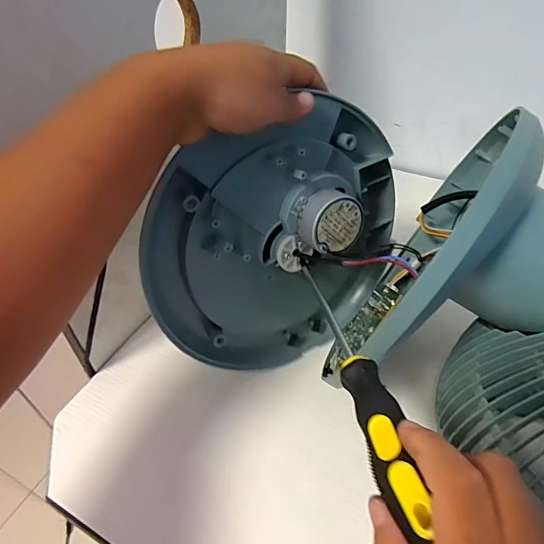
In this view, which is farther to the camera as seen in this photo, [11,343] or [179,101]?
[179,101]

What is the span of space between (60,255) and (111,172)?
48mm

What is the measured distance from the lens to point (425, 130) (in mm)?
632

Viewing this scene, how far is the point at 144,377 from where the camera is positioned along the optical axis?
15.94 inches

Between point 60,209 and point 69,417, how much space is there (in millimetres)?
254

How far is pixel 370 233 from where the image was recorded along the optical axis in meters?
0.389

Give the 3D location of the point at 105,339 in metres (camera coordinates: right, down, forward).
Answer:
(-0.163, 0.066, 0.408)

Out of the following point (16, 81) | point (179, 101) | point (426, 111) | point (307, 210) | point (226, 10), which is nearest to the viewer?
point (179, 101)

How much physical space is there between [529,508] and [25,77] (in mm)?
343

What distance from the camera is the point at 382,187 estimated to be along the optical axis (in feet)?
1.280

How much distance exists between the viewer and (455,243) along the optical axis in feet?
0.714

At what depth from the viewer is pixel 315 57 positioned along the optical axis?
583 mm

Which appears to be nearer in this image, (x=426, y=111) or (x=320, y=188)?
(x=320, y=188)

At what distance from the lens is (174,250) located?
31.6cm

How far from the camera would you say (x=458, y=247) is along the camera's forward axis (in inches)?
8.57

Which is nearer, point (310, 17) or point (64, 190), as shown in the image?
point (64, 190)

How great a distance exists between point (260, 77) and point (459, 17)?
543mm

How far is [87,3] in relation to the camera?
0.911ft

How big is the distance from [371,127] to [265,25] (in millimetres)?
216

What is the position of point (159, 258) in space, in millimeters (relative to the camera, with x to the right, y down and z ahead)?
(-83, -10, 308)

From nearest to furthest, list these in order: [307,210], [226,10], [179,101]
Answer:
[179,101], [307,210], [226,10]

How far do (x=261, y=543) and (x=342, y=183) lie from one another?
0.945ft

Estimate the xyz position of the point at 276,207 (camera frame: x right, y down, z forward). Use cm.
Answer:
(0.4, -5.0, 32.2)
